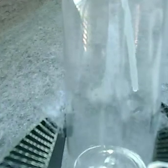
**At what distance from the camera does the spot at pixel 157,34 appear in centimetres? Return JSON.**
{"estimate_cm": 27.5}

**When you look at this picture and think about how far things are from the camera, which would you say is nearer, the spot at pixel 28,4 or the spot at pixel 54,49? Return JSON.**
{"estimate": "spot at pixel 54,49"}

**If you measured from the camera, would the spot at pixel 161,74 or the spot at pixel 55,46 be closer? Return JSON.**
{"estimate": "spot at pixel 161,74"}

